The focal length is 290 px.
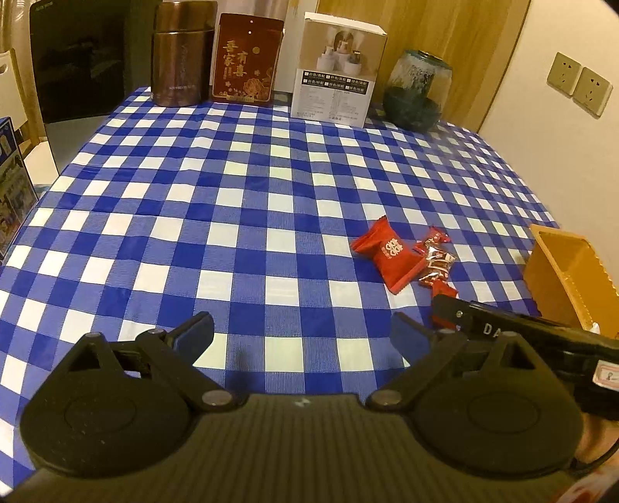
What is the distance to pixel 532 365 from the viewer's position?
0.061 metres

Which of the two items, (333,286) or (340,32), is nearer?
(333,286)

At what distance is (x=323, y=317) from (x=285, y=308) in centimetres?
3.1

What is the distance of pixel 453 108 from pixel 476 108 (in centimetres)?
7.9

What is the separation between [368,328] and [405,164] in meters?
0.305

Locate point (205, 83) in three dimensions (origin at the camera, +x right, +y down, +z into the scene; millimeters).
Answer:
(-174, -292, 445)

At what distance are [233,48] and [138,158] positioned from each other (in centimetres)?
25.0

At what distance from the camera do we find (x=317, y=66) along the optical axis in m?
0.407

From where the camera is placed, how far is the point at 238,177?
0.331 m

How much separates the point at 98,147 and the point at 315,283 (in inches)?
14.20

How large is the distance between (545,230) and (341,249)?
0.280 m

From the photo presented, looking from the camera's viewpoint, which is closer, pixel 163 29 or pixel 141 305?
pixel 141 305

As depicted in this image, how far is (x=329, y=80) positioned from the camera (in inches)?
16.73

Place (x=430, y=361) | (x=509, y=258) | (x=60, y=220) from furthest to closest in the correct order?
(x=509, y=258) > (x=60, y=220) > (x=430, y=361)

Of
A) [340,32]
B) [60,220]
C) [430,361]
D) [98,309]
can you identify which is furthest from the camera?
[340,32]

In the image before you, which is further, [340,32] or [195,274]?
[340,32]

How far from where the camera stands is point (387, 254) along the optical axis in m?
0.260

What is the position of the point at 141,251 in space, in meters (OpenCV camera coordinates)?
(-0.145, 0.006, 0.234)

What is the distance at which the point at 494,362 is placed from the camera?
0.066 m

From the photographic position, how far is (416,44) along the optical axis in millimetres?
487

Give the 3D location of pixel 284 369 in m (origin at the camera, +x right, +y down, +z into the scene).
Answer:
(-0.012, 0.089, 0.193)

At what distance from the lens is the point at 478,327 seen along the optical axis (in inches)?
5.86

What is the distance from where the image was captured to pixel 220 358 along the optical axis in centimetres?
18.9
